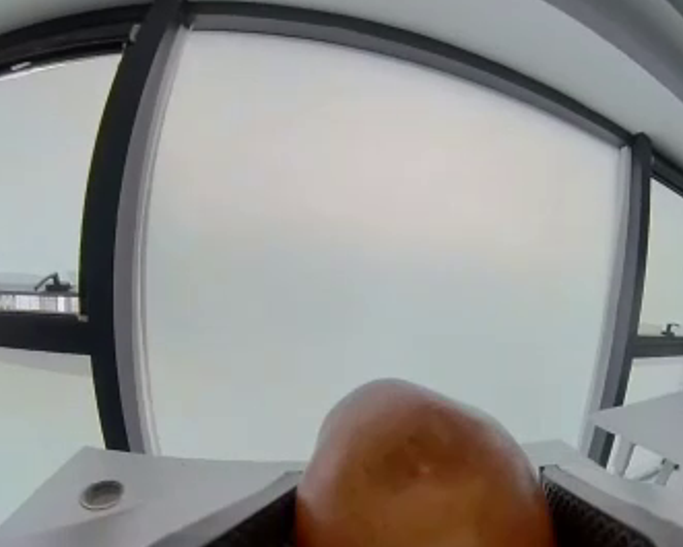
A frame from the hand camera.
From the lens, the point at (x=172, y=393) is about 30.6 inches away.
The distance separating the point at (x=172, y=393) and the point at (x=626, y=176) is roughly 67.0 inches.
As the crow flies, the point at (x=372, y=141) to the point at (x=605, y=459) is 60.0 inches.
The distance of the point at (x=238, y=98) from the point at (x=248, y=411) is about 31.8 inches.
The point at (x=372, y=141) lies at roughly 32.4 inches from the camera.
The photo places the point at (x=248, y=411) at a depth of 31.4 inches.
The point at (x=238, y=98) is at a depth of 31.0 inches.
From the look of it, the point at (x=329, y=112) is 31.9 inches from the camera.
